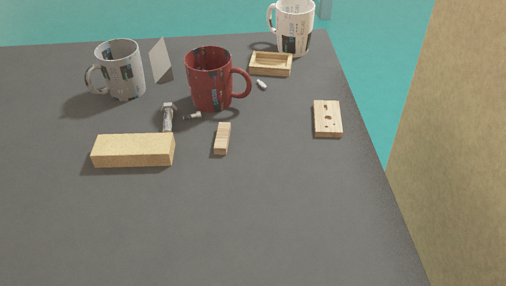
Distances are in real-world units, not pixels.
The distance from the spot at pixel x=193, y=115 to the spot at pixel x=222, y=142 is 10 cm.
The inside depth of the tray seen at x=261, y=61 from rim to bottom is 1 cm.
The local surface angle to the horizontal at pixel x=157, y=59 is 42 deg.
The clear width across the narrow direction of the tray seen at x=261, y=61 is 4 cm.
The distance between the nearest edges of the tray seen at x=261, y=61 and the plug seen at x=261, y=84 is 3 cm.
